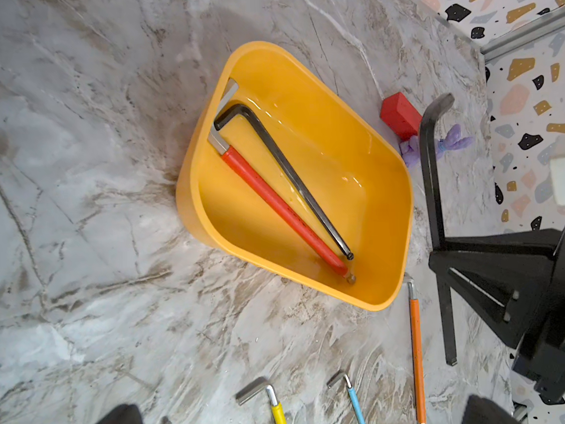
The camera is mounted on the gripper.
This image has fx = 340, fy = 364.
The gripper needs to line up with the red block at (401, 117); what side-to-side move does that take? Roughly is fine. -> right: 0.13m
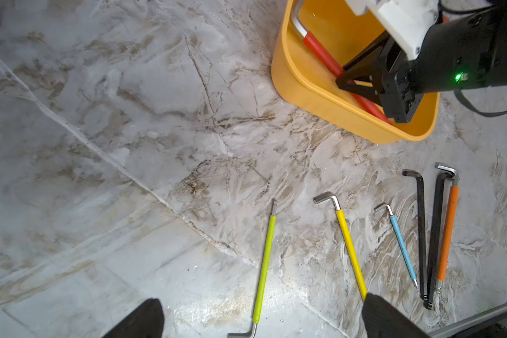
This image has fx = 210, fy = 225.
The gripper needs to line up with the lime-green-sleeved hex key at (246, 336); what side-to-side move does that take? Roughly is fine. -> left: 0.02m
